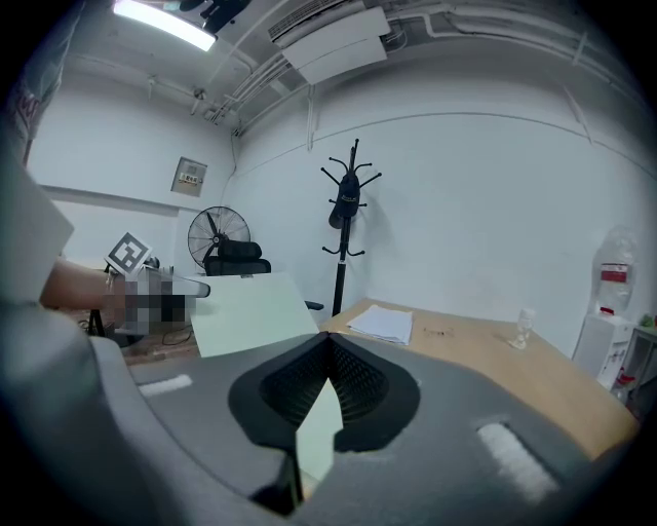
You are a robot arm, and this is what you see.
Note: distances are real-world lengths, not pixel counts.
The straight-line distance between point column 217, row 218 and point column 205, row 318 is 67.7 in.
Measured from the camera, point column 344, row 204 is 33.2 in away.
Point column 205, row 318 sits 9.9 in from the camera.
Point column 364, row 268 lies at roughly 39.9 in from the camera.
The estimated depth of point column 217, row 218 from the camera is 59.5 in.
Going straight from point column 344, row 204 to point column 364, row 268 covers 17.0 in.
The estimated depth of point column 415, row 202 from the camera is 33.6 in.
